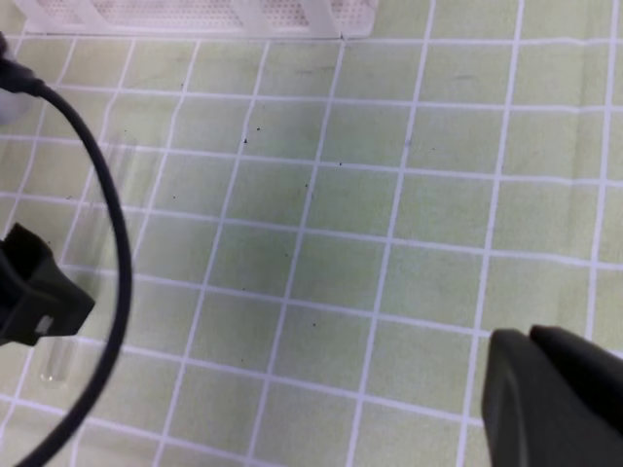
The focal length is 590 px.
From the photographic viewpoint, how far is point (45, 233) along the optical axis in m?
0.360

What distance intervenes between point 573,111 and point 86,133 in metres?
0.282

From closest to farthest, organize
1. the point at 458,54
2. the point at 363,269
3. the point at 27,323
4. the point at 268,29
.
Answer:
the point at 27,323 → the point at 363,269 → the point at 458,54 → the point at 268,29

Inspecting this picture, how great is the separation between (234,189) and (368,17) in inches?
4.90

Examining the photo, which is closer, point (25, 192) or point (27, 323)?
point (27, 323)

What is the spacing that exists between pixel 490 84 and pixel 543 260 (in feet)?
0.323

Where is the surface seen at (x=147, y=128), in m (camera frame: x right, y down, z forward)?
(-0.094, -0.074, 0.363)

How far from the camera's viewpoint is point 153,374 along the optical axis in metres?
0.311

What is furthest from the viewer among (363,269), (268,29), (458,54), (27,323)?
(268,29)

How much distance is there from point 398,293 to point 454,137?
0.087m

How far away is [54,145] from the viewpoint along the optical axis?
0.379 m

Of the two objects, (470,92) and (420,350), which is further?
(470,92)

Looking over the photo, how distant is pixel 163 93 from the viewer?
0.368 metres

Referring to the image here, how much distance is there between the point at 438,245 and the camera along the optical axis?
29.2cm

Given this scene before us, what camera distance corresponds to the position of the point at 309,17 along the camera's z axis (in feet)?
1.099

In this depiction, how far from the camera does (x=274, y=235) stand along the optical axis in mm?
318

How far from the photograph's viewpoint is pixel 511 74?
0.309 m

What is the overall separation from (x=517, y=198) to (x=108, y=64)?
0.268 metres

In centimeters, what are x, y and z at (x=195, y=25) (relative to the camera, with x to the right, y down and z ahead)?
(-6.6, -13.9, 37.0)

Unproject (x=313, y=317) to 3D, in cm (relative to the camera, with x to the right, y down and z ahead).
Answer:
(0.6, 3.4, 29.8)

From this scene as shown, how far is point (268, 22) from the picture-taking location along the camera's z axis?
348mm

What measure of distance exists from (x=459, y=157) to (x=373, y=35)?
9.2 cm

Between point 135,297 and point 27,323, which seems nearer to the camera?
point 27,323
